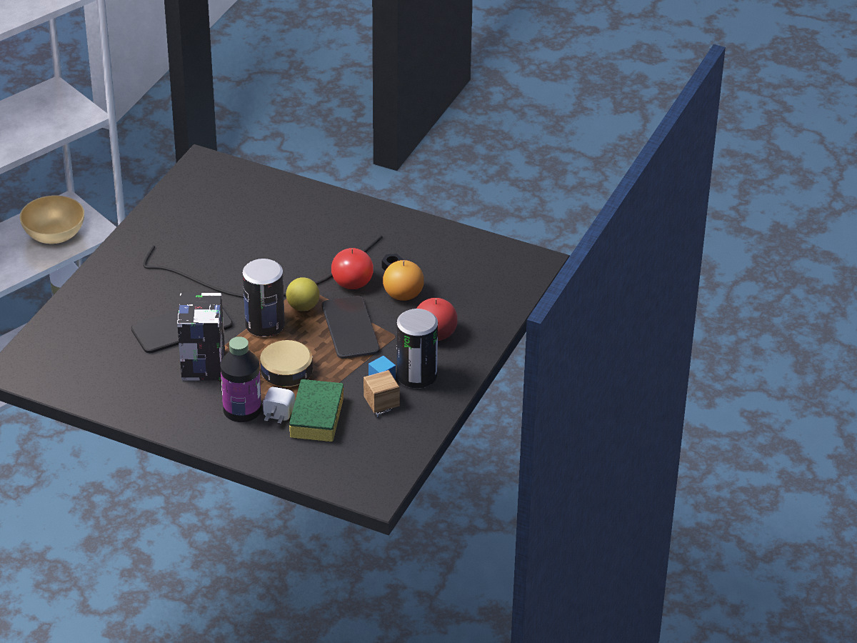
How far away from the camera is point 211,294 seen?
377.4 cm

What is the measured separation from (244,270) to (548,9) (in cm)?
267.0

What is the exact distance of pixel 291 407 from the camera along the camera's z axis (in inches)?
146.61

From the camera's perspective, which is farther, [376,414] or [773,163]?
[773,163]

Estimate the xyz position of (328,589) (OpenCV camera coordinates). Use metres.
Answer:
(-0.200, 0.539, 4.672)

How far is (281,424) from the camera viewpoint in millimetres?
3708

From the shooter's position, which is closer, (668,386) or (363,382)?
(363,382)

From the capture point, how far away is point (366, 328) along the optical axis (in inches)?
153.24

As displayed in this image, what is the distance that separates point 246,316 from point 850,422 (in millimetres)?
1722

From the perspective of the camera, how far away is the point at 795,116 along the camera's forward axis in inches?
233.76

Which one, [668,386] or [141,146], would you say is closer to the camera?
[668,386]

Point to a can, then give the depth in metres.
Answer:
(417, 349), 3.731 metres

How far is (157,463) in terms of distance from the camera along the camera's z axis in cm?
494.4

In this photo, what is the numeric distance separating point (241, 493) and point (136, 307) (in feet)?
3.340

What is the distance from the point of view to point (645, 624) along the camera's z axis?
4.409 m

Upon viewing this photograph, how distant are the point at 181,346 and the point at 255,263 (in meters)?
0.196

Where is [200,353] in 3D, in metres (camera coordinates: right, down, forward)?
(-0.369, 0.051, 3.761)

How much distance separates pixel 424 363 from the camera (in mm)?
3753

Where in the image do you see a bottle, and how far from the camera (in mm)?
(241, 382), 3670 mm
